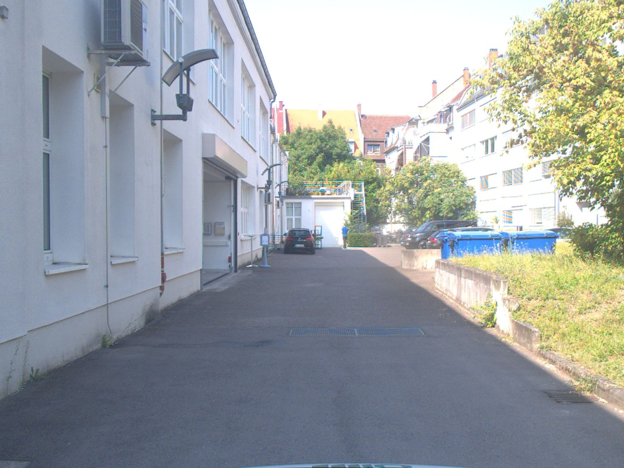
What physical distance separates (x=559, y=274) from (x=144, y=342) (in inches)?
248

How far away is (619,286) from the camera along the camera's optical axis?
8.87 meters

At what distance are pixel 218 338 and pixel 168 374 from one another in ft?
7.71

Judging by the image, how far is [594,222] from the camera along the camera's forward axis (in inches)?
481

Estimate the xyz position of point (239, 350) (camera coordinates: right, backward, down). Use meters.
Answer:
(-0.95, -8.29, 1.45)

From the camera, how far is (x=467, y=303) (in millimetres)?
11979

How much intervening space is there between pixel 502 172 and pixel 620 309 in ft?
149

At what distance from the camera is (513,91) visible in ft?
39.1

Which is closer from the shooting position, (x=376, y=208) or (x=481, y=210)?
(x=481, y=210)

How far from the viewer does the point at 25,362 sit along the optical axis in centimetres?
606

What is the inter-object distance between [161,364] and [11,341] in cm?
187

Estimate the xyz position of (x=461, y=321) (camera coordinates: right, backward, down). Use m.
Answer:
(2.54, -10.64, 1.42)

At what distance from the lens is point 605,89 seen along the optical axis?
11.0 m

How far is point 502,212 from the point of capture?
52.0 metres

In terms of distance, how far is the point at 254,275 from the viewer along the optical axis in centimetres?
2092

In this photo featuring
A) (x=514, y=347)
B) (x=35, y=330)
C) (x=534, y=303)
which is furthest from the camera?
(x=534, y=303)

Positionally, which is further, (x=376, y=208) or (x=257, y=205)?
(x=376, y=208)

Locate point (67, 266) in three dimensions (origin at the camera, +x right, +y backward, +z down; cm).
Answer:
(-295, -769, 38)

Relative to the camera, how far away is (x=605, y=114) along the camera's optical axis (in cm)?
951

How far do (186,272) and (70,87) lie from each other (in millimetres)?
6717

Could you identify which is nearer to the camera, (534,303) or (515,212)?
(534,303)

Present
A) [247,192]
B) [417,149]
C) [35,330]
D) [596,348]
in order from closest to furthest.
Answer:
1. [35,330]
2. [596,348]
3. [247,192]
4. [417,149]

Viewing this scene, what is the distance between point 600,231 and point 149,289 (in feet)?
27.9
